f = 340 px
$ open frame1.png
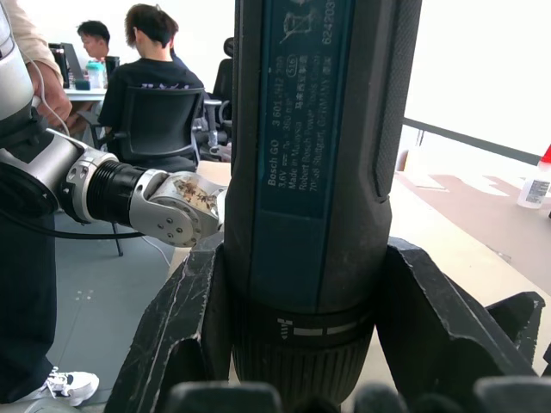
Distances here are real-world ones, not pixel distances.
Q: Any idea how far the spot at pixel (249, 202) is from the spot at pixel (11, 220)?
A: Approx. 30.7 centimetres
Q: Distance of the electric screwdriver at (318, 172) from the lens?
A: Approx. 6.1 centimetres
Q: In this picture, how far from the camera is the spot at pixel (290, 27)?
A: Approx. 5.8 centimetres
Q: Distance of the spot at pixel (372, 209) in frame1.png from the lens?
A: Approx. 6.5 centimetres
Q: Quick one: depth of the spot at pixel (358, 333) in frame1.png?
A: Approx. 7.7 centimetres
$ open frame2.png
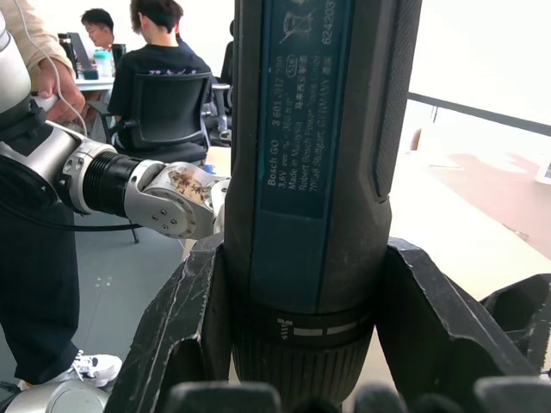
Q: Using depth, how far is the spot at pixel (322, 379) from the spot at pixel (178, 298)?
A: Approx. 4.1 centimetres
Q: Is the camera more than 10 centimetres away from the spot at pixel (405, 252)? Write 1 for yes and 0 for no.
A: 0
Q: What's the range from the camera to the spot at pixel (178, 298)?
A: Approx. 6.3 centimetres
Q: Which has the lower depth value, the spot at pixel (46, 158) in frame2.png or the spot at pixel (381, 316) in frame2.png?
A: The spot at pixel (381, 316) in frame2.png
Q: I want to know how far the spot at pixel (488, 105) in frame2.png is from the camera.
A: Approx. 101.2 centimetres
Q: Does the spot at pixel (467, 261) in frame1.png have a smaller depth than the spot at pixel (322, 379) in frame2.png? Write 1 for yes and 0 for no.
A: 0
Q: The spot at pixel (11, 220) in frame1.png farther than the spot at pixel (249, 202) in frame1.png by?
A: Approx. 21.4 centimetres
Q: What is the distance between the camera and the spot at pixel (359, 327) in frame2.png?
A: Approx. 7.7 centimetres
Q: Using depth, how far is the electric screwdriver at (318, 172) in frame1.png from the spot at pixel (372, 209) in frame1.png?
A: Approx. 1.3 centimetres
